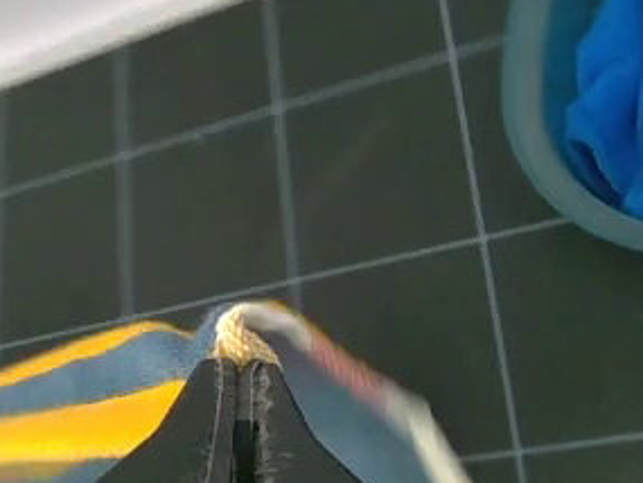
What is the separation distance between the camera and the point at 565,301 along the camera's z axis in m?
0.43

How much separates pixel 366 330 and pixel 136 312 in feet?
0.48

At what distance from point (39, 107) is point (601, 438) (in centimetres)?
41.7

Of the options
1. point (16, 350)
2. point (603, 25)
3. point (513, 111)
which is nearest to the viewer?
point (513, 111)

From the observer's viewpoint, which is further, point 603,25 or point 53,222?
point 53,222

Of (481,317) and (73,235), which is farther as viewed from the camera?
(73,235)

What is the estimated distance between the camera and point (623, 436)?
0.40 m

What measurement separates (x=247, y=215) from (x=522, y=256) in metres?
0.16

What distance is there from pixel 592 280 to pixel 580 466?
3.42 inches

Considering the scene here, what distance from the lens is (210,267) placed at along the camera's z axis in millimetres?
511

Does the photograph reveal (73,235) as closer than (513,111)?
No

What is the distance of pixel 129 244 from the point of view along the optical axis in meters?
0.54

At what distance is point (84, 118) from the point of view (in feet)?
1.91

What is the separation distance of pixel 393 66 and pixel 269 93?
3.03 inches

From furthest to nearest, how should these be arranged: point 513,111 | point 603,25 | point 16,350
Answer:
point 16,350 → point 603,25 → point 513,111

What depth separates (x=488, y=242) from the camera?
455 mm

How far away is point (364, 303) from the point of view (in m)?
0.47

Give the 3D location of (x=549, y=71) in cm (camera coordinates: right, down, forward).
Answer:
(9.8, -7.4, 39.4)

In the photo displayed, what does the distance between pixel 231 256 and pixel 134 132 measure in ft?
0.38

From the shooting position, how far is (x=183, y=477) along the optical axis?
9.0 centimetres

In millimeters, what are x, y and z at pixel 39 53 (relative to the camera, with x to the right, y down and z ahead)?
(-199, -133, 614)

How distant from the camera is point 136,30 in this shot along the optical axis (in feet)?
1.92

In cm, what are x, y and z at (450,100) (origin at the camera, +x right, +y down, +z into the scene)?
(6.8, -7.6, 48.6)
